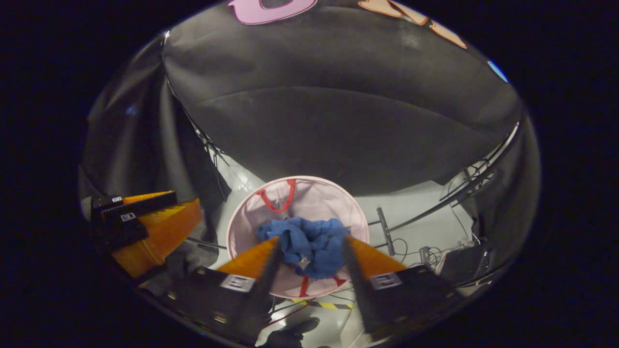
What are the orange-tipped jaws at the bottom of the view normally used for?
gripping and picking up objects

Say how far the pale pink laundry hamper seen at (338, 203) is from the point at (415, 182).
From the pale pink laundry hamper seen at (338, 203) to the point at (415, 182) it is 517 millimeters.

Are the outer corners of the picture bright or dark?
dark

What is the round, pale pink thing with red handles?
a laundry basket

